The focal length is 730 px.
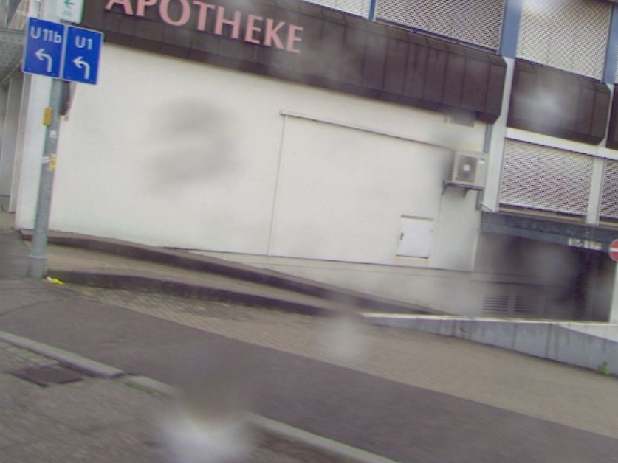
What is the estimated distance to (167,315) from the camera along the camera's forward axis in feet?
26.8

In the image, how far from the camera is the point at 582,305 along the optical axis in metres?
18.7

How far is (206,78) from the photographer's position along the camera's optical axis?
14.2 meters

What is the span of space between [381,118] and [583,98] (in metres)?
5.79

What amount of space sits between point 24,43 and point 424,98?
31.0 ft

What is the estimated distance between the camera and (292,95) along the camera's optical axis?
15013 mm

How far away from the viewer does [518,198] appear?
17.6m

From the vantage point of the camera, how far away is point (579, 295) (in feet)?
61.1

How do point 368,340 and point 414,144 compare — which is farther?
point 414,144

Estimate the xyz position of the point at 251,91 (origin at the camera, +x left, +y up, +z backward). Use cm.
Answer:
(113, 271, -1464)

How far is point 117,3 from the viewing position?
8787 millimetres

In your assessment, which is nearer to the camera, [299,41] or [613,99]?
[299,41]

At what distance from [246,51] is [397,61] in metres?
3.43

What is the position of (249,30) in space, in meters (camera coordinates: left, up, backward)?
(1.12, 3.71, -14.00)

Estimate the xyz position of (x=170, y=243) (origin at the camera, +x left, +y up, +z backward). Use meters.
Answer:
(2.63, -0.22, -14.31)

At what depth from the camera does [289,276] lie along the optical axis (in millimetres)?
15222

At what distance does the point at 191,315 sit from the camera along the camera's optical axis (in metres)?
8.46

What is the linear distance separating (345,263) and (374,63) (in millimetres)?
4208

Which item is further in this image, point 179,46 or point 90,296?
point 179,46

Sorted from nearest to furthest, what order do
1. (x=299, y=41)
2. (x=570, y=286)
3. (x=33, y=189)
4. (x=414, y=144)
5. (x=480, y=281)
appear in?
(x=33, y=189), (x=299, y=41), (x=414, y=144), (x=480, y=281), (x=570, y=286)

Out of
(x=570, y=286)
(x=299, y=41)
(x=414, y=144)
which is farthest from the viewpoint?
(x=570, y=286)

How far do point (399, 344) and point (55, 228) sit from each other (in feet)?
23.9

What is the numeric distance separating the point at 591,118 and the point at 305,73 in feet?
26.5
